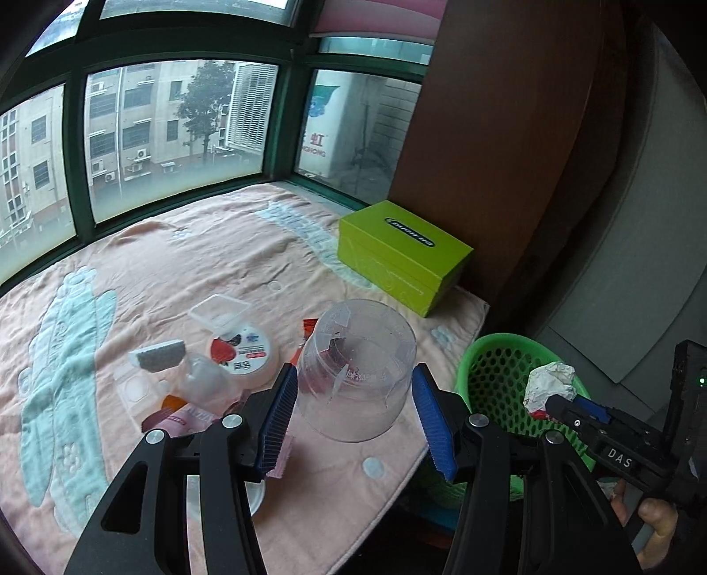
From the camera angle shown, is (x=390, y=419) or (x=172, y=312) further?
(x=172, y=312)

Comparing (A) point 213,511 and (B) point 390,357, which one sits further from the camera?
(B) point 390,357

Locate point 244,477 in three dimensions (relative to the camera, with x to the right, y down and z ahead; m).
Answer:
(-0.030, 0.050, 0.060)

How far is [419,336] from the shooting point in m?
0.40

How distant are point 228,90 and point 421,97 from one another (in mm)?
520

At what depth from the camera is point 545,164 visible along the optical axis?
0.33 metres

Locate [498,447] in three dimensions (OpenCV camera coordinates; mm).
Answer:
(41, 41, 60)

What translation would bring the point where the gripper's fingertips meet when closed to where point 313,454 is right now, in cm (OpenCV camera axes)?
(-3.9, 12.2, 11.5)

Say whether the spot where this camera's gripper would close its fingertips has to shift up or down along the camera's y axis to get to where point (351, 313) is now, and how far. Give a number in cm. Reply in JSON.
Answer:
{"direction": "up", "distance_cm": 2.9}

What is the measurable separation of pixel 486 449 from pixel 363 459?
22.9 centimetres

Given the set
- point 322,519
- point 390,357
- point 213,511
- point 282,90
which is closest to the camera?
point 213,511

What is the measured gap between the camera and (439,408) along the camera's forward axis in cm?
8.5

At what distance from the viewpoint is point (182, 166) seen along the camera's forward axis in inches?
22.13

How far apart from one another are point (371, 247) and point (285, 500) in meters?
0.38

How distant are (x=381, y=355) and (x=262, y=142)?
0.87 meters

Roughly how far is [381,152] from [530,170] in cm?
93.5

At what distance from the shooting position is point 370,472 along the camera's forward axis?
0.790 ft

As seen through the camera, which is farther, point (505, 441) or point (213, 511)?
point (505, 441)

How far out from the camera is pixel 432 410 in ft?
0.29

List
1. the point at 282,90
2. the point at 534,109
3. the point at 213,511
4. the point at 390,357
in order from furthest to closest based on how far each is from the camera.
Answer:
1. the point at 282,90
2. the point at 534,109
3. the point at 390,357
4. the point at 213,511

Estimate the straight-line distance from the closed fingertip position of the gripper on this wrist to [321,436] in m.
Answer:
0.17

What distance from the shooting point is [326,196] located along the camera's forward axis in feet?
2.54

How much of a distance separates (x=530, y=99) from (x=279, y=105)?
0.69 meters

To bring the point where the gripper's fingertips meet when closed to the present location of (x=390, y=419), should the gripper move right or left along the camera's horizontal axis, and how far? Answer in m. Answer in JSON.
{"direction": "right", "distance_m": 0.020}

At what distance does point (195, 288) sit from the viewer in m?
0.38

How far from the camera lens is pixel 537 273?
0.70m

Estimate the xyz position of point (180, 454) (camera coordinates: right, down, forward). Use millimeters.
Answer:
(-52, 46, 61)
